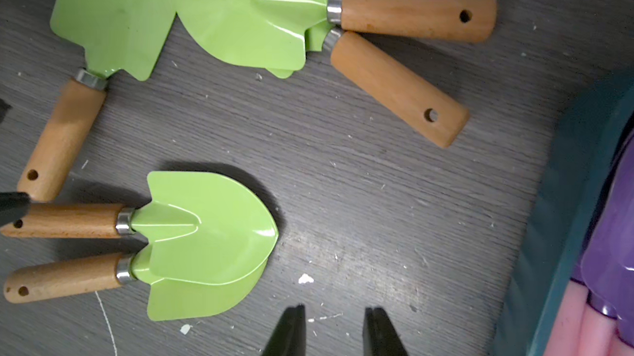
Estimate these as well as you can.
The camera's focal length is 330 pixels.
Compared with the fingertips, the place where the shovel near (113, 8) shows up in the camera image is higher.
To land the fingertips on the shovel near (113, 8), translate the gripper 15.4cm to the left, 6.2cm up and 16.7cm forward.
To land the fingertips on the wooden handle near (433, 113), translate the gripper 4.4cm to the right, 2.5cm up and 8.8cm forward.
